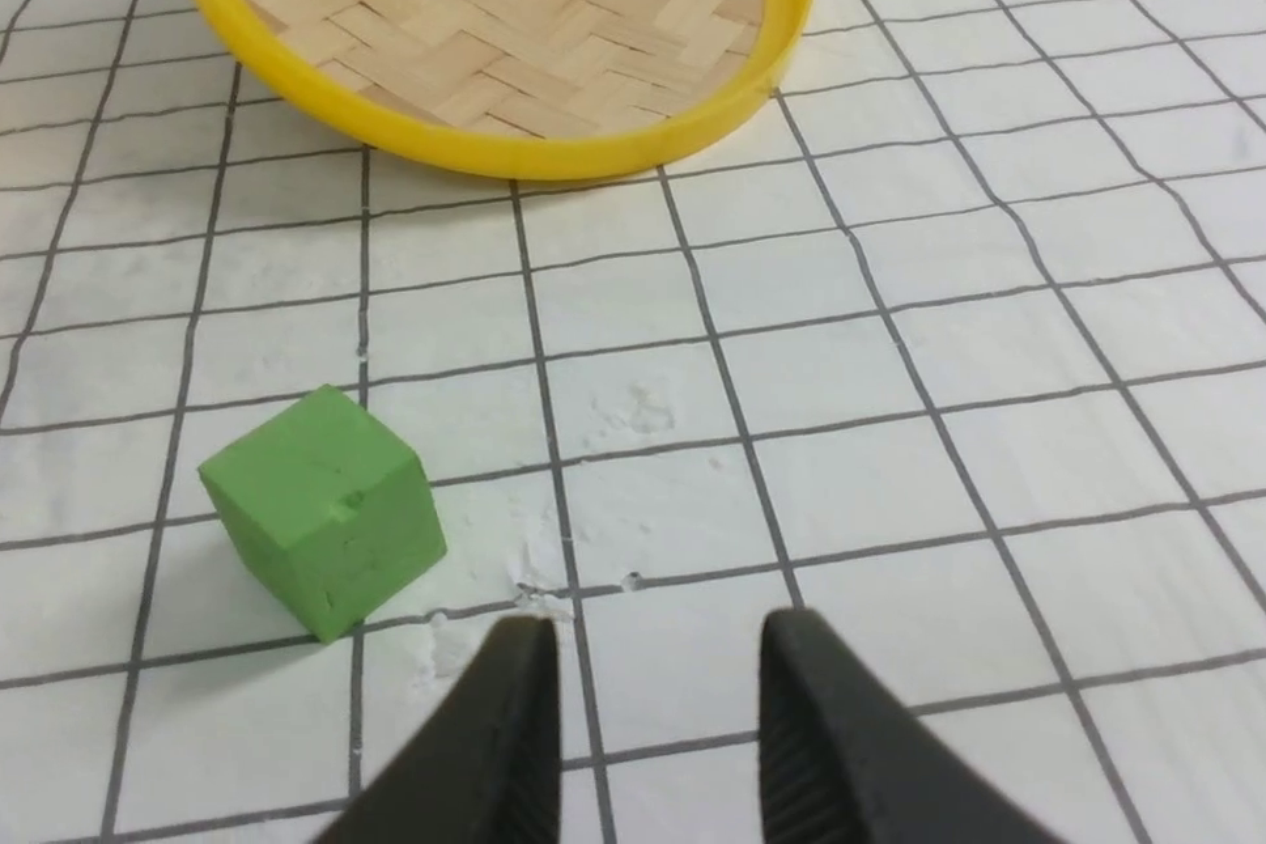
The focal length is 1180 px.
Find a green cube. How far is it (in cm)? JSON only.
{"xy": [318, 488], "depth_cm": 24.6}
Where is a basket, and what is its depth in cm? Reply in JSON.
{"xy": [534, 41], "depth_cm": 41.5}
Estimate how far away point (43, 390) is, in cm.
32.4
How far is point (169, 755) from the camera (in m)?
0.24
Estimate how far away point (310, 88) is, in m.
0.35
